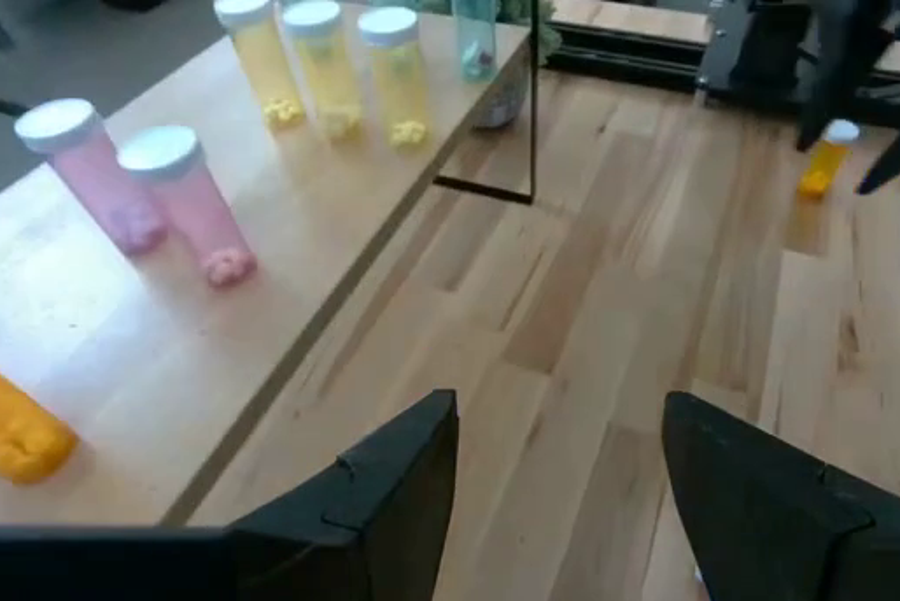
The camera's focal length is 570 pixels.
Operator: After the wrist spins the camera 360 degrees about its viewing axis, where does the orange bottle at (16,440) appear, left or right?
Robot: left
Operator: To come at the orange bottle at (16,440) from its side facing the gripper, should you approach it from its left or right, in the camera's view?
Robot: right
